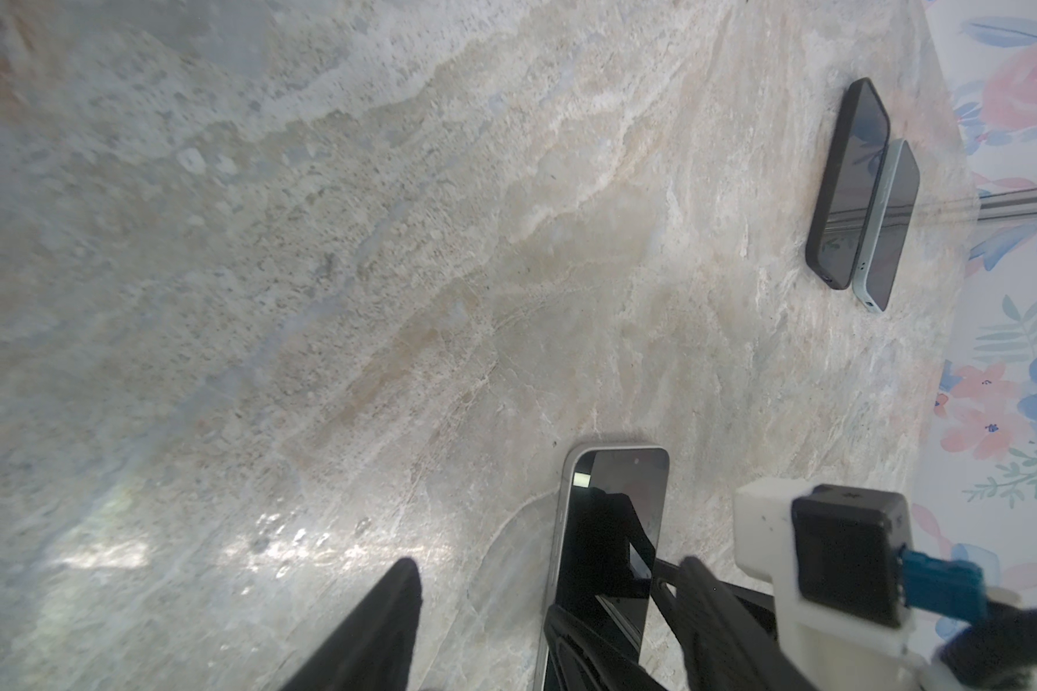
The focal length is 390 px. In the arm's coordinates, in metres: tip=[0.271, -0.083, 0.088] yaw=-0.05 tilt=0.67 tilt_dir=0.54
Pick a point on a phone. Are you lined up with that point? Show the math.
Phone: at (850, 179)
Going straight down, the gripper lands at: (436, 466)
Error right in the picture: about 0.347 m
Error up in the picture: about 0.159 m
Picture right, in the arm's axes = (cos(yaw), sin(yaw)) = (cos(-0.05), sin(-0.05)) = (0.999, -0.050)
Picture up, in the arm's axes = (-sin(yaw), cos(yaw)) = (0.050, 0.999)
Move = error right * picture right + error up * picture up = 0.347 * (0.999, -0.050) + 0.159 * (0.050, 0.999) = (0.355, 0.141) m
Target = tip + move = (0.271, -0.083) + (0.355, 0.141) = (0.626, 0.058) m
Distance to move = sqrt(0.355^2 + 0.141^2) = 0.382 m
Lined up (within 0.02 m)? 0.382 >= 0.02, so no
